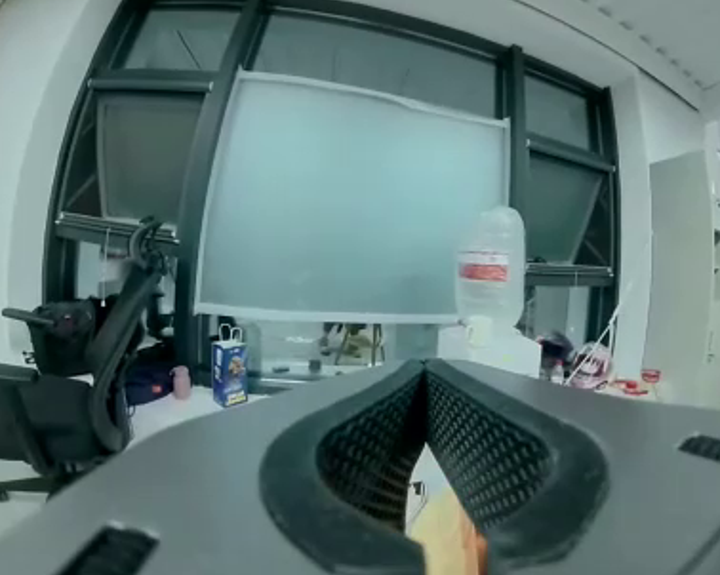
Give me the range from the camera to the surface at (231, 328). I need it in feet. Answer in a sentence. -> The camera is separated from the surface at (231, 328) by 4.7 ft.
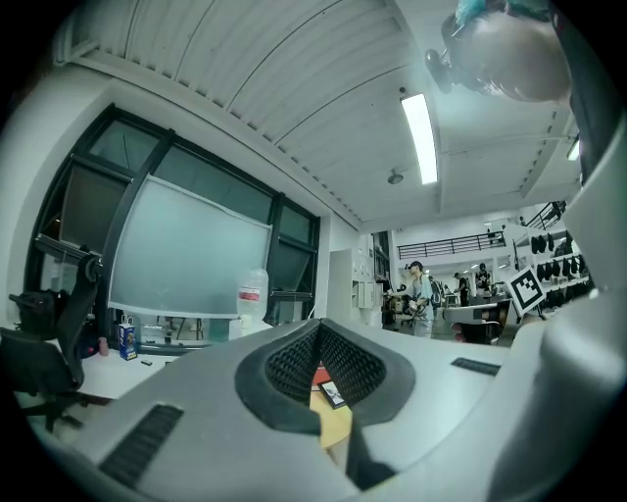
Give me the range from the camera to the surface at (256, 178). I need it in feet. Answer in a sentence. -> The camera is separated from the surface at (256, 178) by 6.2 ft.
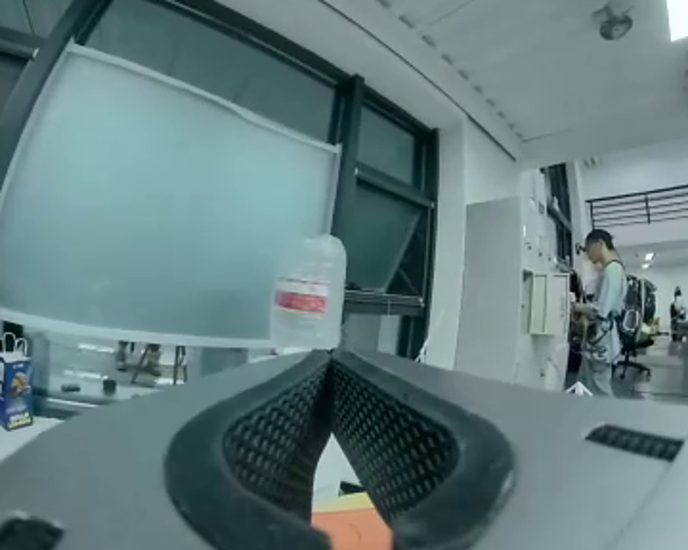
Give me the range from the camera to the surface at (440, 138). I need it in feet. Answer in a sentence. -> The camera is separated from the surface at (440, 138) by 7.5 ft.
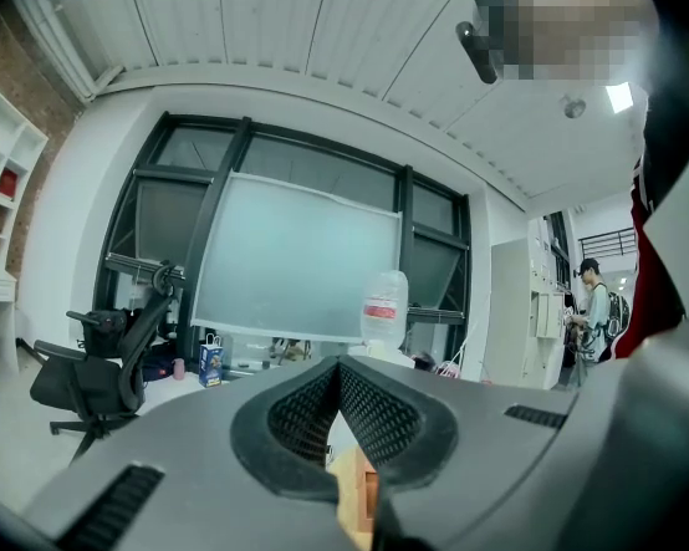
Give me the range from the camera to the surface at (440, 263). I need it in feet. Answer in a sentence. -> The camera is separated from the surface at (440, 263) by 6.7 ft.
